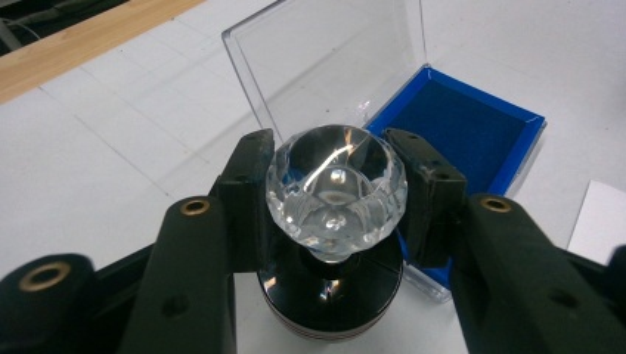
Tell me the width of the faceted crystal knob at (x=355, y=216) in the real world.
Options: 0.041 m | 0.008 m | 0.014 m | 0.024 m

0.041 m

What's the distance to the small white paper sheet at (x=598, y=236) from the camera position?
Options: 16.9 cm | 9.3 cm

16.9 cm

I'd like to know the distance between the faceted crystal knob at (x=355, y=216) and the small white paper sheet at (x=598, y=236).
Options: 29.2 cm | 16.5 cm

16.5 cm

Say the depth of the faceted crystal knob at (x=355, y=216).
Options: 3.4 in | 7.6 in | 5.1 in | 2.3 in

3.4 in

